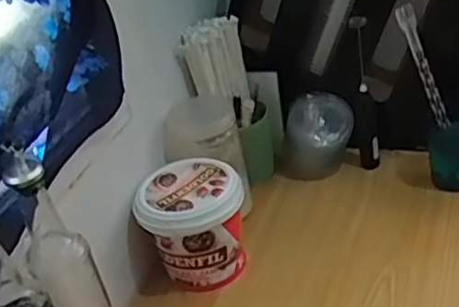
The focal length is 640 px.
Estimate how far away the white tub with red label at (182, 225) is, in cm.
81.6
